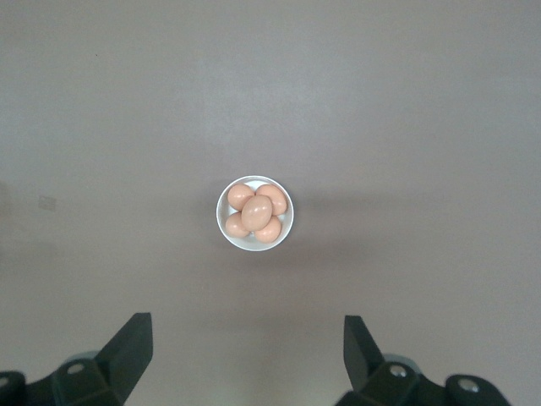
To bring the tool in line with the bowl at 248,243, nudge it left.
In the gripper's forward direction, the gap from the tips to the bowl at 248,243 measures 35.6 cm.
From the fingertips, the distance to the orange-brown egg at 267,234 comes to 34.4 cm.
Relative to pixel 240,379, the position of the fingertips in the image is higher.
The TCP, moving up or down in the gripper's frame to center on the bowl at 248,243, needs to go 4.3 cm down.
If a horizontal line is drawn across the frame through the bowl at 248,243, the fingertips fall below it.
